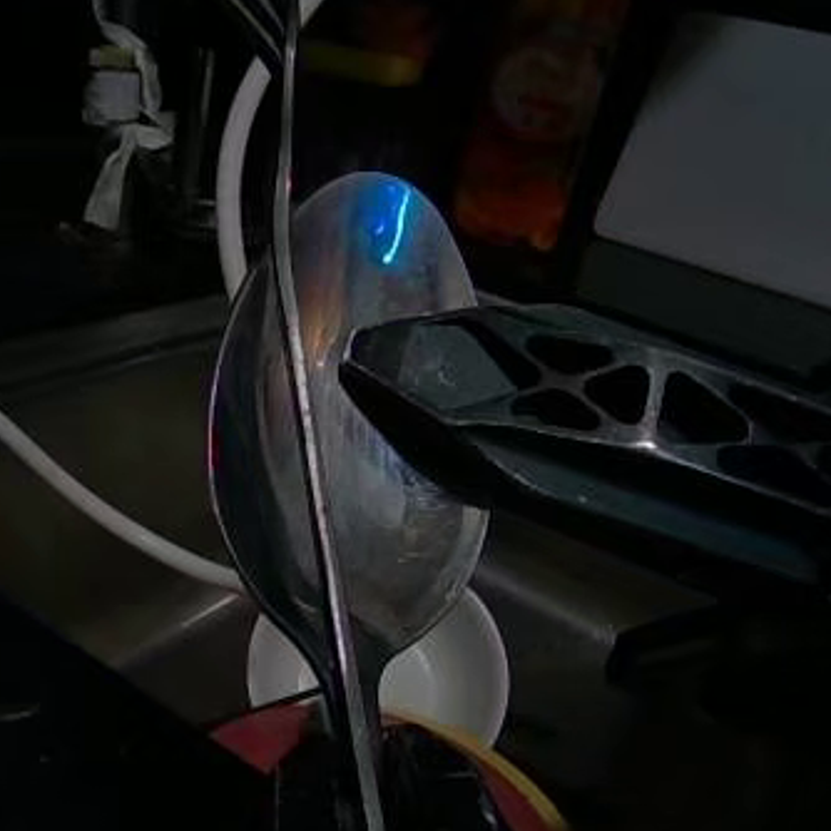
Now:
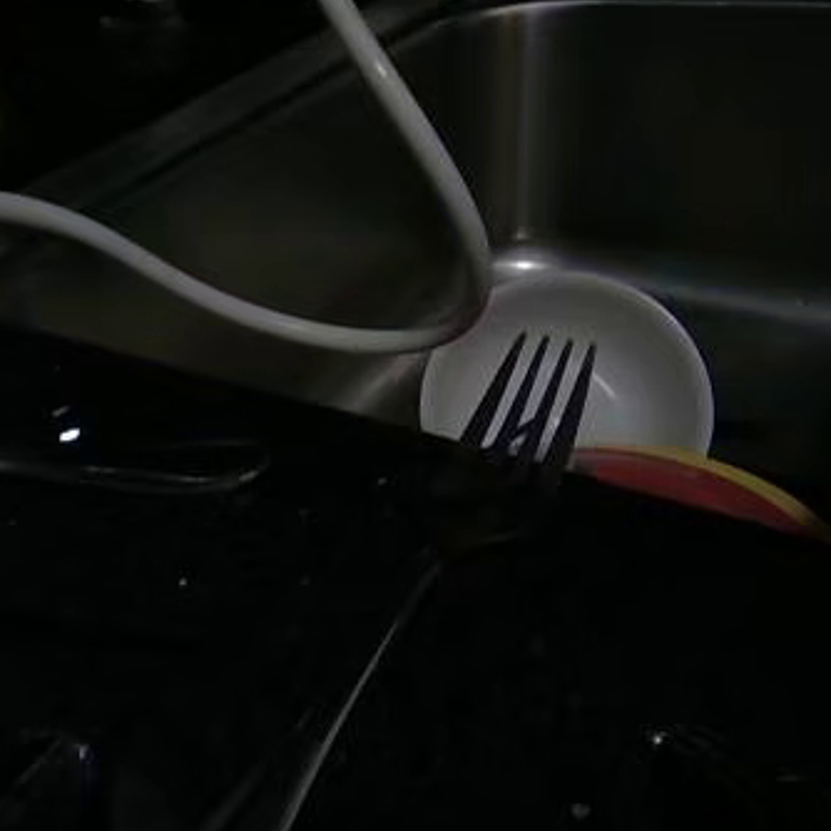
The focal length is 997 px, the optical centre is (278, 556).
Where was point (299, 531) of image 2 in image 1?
[34, 781]
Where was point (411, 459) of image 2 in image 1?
[156, 736]
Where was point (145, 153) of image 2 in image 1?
[58, 353]
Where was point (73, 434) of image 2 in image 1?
out of view
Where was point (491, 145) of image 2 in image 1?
hidden
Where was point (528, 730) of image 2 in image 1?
out of view
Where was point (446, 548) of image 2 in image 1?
out of view
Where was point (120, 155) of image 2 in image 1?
[34, 351]
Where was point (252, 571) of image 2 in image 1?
out of view
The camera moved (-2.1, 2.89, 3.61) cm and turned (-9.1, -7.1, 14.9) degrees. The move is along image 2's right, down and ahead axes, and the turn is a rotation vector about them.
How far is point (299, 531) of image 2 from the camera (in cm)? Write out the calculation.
Match in image 1: (34, 781)
Lens distortion: small
With the camera's turn undone = (34, 781) rotated by (9.1, 7.1, -14.9) degrees = (208, 655)
Shift in y = 655 − 531 = 124 px
Pixels from centre = 655 − 556 = 99 px
Depth = (focal length × move down − pixels from centre × move ahead) / shift = (997 × 2.89 − 99 × 3.61) / 124 = (2881.33 − 357.39) / 124 = 2523.94 / 124 = 20.4 cm
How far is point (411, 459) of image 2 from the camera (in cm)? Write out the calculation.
Match in image 1: (156, 736)
Lens distortion: small
With the camera's turn undone = (156, 736) rotated by (9.1, 7.1, -14.9) degrees = (309, 586)
Shift in y = 586 − 459 = 127 px
Pixels from centre = 586 − 556 = 30 px
Depth = (focal length × move down − pixels from centre × move ahead) / shift = (997 × 2.89 − 30 × 3.61) / 127 = (2881.33 − 108.3) / 127 = 2773.03 / 127 = 21.8 cm
